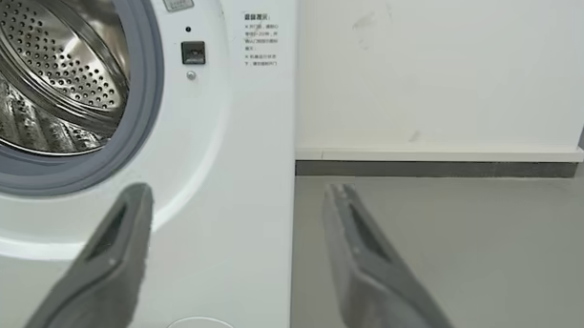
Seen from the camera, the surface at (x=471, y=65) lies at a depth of 105.9 centimeters.
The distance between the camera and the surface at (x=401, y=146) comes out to 114.9 centimeters.
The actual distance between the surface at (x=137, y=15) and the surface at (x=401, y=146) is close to 83.0 centimeters.
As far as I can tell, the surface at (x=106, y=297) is 8.6 centimeters from the camera.
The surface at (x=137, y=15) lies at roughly 42.4 centimeters from the camera.
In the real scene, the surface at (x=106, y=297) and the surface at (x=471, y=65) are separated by 108.1 centimeters, point to point.
